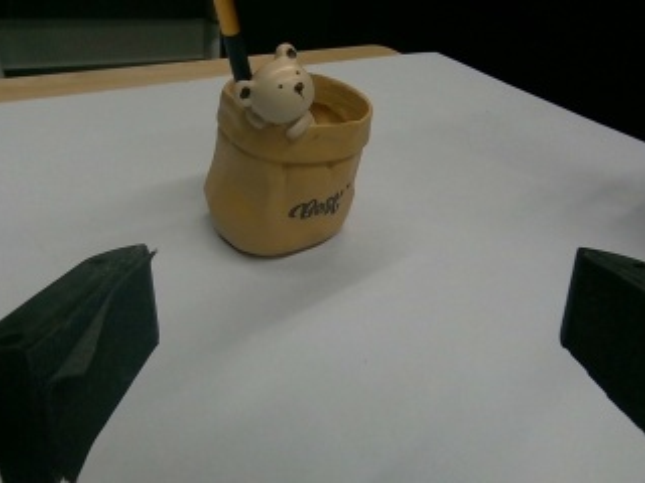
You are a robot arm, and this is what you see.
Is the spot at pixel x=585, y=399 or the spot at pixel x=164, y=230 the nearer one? Going with the spot at pixel x=585, y=399.
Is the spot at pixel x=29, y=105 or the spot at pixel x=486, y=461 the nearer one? Going with the spot at pixel x=486, y=461.
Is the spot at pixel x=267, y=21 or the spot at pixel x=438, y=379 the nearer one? Going with the spot at pixel x=438, y=379.
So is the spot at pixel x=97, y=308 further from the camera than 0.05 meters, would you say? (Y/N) Y
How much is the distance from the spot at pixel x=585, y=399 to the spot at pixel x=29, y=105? I'd say 0.402 meters.
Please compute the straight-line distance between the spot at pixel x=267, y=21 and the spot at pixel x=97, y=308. Roughly 2.437 meters.
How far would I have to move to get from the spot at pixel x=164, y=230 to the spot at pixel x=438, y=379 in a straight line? I get 0.162 meters.
